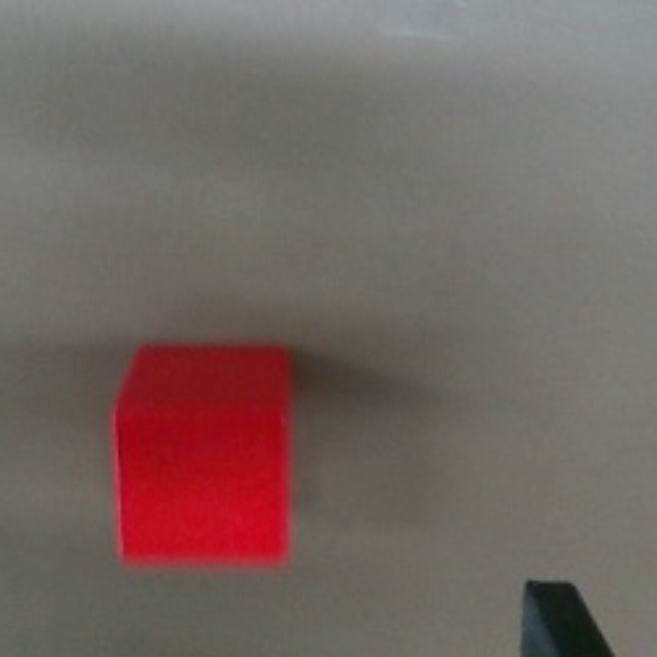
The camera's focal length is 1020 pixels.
- how wide the red block seen at (206,453) is, in m? Reply in plain English.
- About 0.050 metres, judging by the image.
